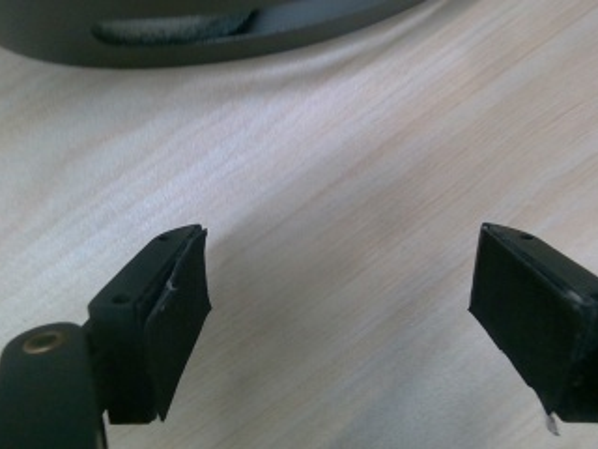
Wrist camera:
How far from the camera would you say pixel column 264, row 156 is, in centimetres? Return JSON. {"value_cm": 13.0}
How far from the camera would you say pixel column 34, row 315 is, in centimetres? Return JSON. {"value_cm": 11.8}
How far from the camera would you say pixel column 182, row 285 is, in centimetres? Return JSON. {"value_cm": 8.3}
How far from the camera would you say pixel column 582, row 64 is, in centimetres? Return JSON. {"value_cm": 14.8}
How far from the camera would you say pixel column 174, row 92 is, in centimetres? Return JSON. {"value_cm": 12.6}
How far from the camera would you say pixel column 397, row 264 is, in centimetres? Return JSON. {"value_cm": 13.5}
